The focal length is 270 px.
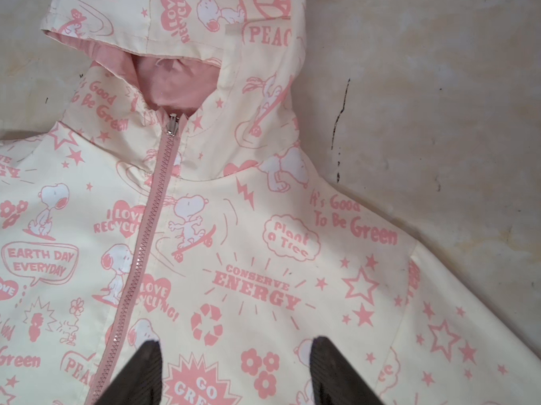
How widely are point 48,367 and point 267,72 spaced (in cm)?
31.2

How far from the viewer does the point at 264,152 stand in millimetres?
224

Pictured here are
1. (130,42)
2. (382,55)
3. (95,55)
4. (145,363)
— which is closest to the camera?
(145,363)

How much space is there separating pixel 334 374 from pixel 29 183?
0.295 m

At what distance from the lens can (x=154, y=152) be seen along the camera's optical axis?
239 mm

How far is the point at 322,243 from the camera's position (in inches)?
8.67

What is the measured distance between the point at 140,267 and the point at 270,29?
8.15 inches

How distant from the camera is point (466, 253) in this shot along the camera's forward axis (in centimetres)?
23.4

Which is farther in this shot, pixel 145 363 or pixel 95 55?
pixel 95 55

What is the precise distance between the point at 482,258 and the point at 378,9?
224 mm

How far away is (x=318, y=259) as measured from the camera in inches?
8.59

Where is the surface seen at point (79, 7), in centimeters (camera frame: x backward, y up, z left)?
(-19.8, 14.6, 15.3)

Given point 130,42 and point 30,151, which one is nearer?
point 130,42

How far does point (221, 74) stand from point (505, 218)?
0.801ft

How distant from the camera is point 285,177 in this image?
0.226m

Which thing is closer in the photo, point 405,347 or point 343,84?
point 405,347

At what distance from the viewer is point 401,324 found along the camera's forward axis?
8.55 inches

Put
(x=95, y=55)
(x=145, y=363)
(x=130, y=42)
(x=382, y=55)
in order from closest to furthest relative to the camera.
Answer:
(x=145, y=363), (x=130, y=42), (x=95, y=55), (x=382, y=55)

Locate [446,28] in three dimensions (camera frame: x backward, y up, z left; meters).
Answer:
(-0.271, 0.145, -0.154)

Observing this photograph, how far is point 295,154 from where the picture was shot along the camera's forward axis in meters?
0.232

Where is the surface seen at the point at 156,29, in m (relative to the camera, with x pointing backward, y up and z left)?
(-0.203, 0.127, 0.090)

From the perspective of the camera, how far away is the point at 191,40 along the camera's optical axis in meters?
0.205

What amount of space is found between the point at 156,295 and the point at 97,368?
0.287ft
